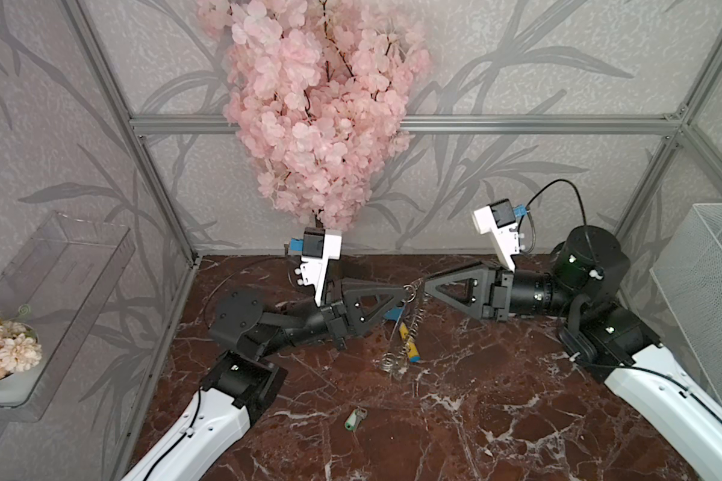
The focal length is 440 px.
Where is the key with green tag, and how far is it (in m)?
(357, 415), 0.929 m
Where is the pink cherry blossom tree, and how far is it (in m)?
(318, 112), 0.763 m
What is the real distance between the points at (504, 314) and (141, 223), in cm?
90.6
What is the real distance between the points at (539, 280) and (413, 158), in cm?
60.2
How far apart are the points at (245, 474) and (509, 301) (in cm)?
63.2
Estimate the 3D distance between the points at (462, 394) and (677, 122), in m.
0.743
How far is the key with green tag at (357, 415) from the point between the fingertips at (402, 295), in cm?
44.4
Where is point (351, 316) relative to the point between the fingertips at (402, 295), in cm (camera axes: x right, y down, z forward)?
-6.5, 2.6, -1.6
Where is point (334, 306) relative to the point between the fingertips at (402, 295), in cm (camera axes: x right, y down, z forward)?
-8.3, 1.2, -5.1
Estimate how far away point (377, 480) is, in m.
0.851
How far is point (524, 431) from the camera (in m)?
0.911
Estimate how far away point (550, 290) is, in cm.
55.0
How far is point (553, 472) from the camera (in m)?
0.860
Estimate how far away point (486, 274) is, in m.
0.533
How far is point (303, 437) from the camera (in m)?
0.904
